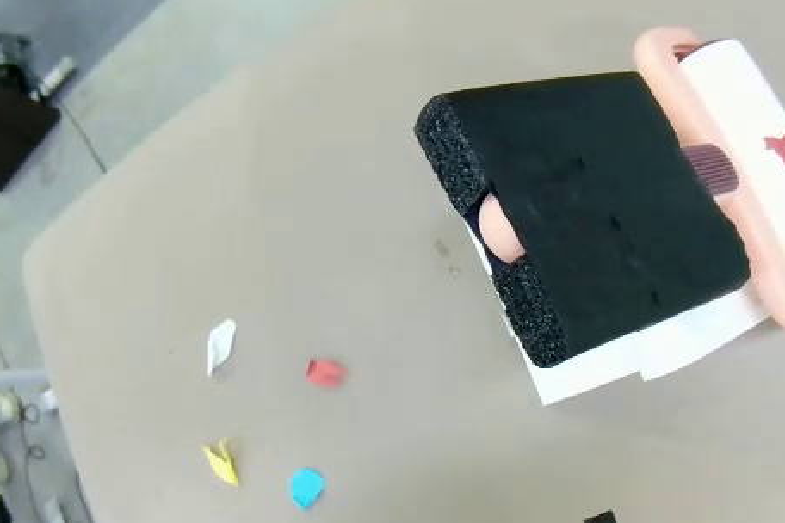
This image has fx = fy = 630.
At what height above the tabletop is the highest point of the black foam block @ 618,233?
15 centimetres
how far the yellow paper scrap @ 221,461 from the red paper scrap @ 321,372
9 centimetres
